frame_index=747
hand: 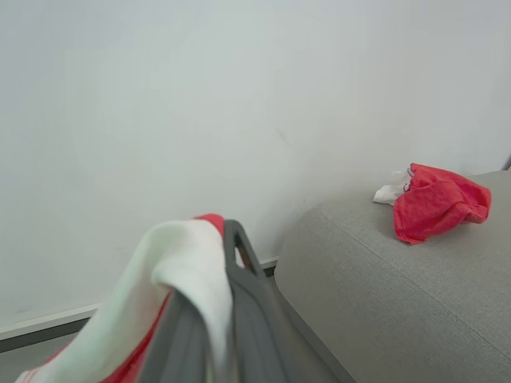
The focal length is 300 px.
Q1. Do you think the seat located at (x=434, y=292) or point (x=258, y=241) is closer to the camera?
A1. Between point (x=258, y=241) and the seat located at (x=434, y=292), the nearer to the camera turns out to be the seat located at (x=434, y=292).

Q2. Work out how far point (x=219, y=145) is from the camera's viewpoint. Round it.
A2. Point (x=219, y=145) has a depth from the camera of 61 centimeters.

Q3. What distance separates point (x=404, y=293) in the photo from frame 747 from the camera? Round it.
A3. Point (x=404, y=293) in the photo from frame 747 lies at roughly 51 centimeters from the camera.

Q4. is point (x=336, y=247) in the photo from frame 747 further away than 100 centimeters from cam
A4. no

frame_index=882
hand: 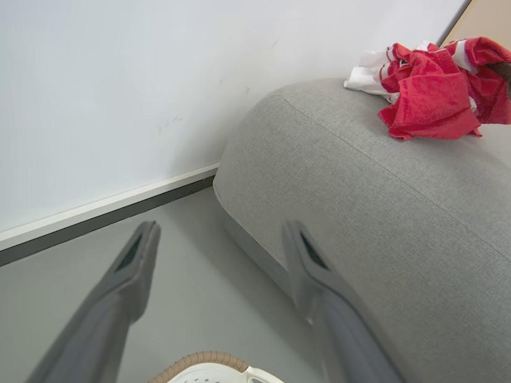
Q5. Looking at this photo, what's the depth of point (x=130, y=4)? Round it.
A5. The camera sees point (x=130, y=4) at a depth of 35 centimeters.

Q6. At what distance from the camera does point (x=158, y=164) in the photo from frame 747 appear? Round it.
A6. From where the picture was taken, point (x=158, y=164) in the photo from frame 747 is about 55 centimeters away.

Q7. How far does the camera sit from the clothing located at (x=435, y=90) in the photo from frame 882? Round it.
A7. Relative to the camera, the clothing located at (x=435, y=90) in the photo from frame 882 sits at a depth of 43 centimeters.

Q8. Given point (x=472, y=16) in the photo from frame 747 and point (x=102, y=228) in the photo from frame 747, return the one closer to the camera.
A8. Comparing how far point (x=472, y=16) in the photo from frame 747 and point (x=102, y=228) in the photo from frame 747 are from the camera, the nearer is point (x=102, y=228) in the photo from frame 747.

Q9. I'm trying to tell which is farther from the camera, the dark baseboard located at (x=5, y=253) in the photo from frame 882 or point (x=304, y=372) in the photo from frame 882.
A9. Comparing the dark baseboard located at (x=5, y=253) in the photo from frame 882 with point (x=304, y=372) in the photo from frame 882, the object at greater depth is point (x=304, y=372) in the photo from frame 882.

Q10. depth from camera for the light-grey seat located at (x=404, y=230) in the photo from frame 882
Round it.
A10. The light-grey seat located at (x=404, y=230) in the photo from frame 882 has a depth from the camera of 39 centimeters.

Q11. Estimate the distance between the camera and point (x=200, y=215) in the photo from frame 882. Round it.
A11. The picture puts point (x=200, y=215) in the photo from frame 882 at a depth of 69 centimeters.

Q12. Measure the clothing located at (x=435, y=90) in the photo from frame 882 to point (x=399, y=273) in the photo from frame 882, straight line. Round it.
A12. The direct distance between the clothing located at (x=435, y=90) in the photo from frame 882 and point (x=399, y=273) in the photo from frame 882 works out to 24 centimeters.

